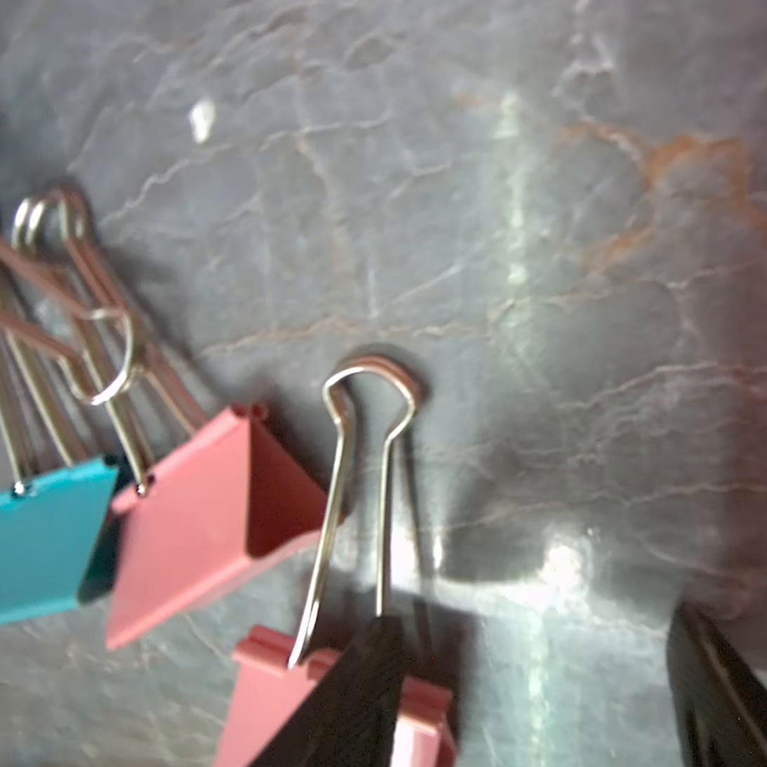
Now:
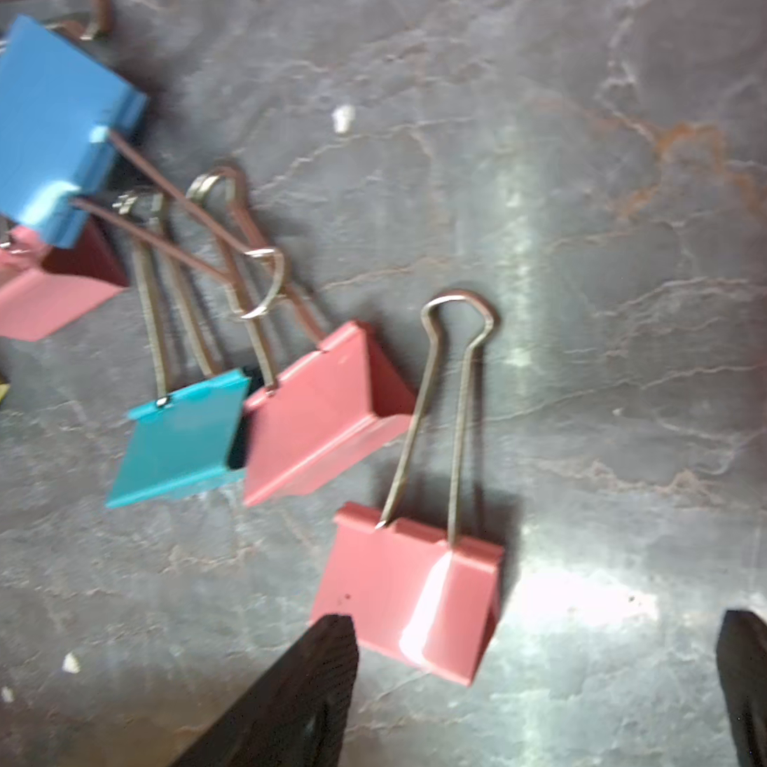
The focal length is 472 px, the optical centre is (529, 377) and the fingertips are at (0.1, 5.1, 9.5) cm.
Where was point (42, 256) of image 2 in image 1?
out of view
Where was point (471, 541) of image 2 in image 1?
[413, 681]
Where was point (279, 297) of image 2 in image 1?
[137, 370]
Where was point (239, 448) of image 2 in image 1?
[107, 565]
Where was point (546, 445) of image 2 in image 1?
[500, 566]
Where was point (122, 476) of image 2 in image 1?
out of view
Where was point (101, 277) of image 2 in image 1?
out of view
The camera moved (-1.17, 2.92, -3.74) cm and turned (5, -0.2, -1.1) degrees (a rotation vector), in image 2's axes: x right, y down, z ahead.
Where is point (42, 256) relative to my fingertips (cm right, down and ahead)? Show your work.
Same point in image 1: out of view, so can't triangulate
Estimated depth ≈ 14.9 cm
Right of the camera ≈ -15.5 cm
Down from the camera ≈ -3.6 cm
From the fingertips = (right, down, depth) − fingertips = (-15.5, -3.6, 14.9) − (0.1, 5.1, 9.5) = (-15.6, -8.7, 5.4) cm
If I closed now, would that point be between the fingertips? no
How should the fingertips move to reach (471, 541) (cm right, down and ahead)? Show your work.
Same point in image 1: (413, 681)
Lens distortion: small
With the camera's turn undone = (413, 681) rotated by (-5, 0.2, 1.1) degrees = (401, 740)
Parallax in y = 740 − 541 = 199 px
Pixels from centre = 740 − 377 = 363 px
Depth = (focal length × move down − pixels from centre × move ahead) ÷ parallax = (472 × 2.92 − 363 × (-3.74)) ÷ 199 = (1378.24 − (-1357.62)) ÷ 199 = 2735.86 ÷ 199 = 13.7 cm
Right of the camera ≈ -1.7 cm
Down from the camera ≈ 4.5 cm
From the fingertips = (right, down, depth) − fingertips = (-1.7, 4.5, 13.7) − (0.1, 5.1, 9.5) = (-1.8, -0.6, 4.2) cm
If I closed now, would that point be between the fingertips? no
